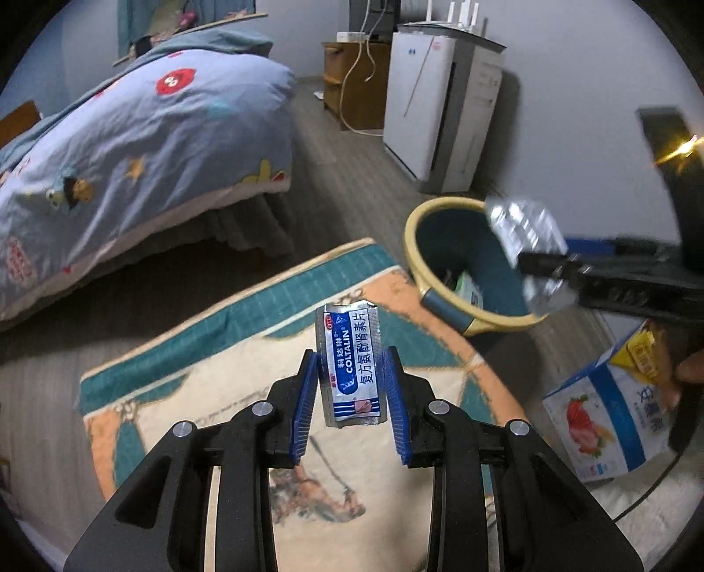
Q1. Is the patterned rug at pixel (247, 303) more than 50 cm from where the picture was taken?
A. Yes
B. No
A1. B.

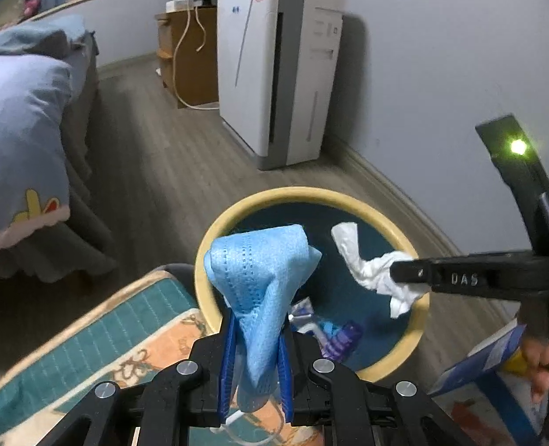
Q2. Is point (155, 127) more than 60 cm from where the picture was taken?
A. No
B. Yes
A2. B.

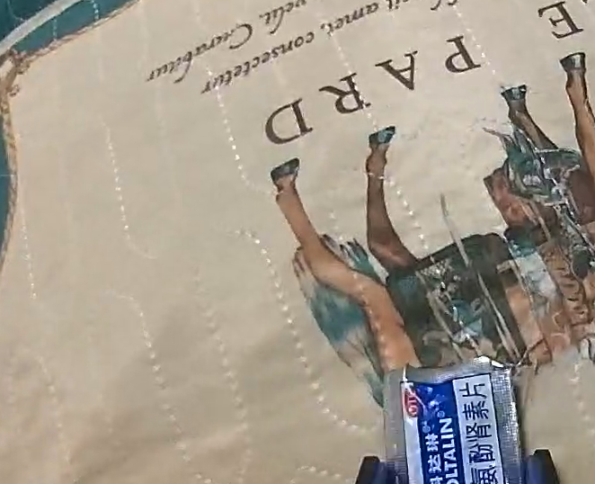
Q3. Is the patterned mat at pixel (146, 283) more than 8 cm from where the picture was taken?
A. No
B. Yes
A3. B.

